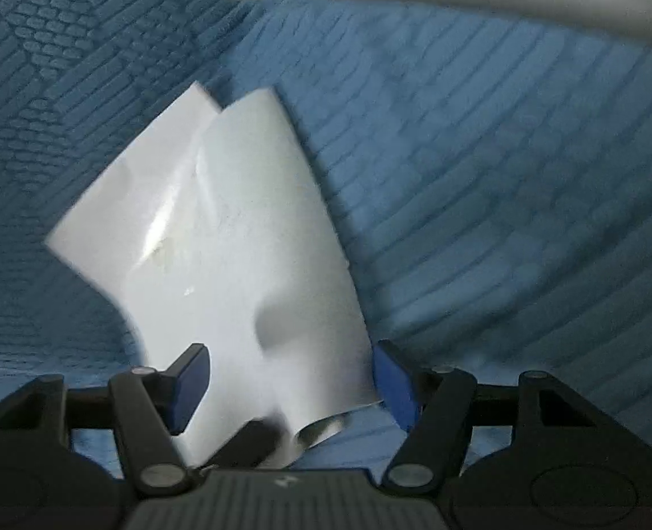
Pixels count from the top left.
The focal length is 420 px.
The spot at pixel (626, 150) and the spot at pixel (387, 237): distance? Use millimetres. 98 mm
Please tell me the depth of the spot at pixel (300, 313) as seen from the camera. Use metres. 0.173 m
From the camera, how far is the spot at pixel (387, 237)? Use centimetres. 16.8 cm
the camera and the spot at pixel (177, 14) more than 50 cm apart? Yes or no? no
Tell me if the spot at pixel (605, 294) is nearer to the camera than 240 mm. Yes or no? yes
